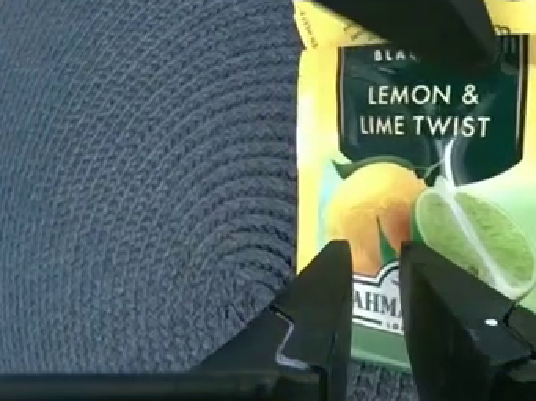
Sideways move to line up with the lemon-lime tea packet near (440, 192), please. Close to 0.011 m to the right.
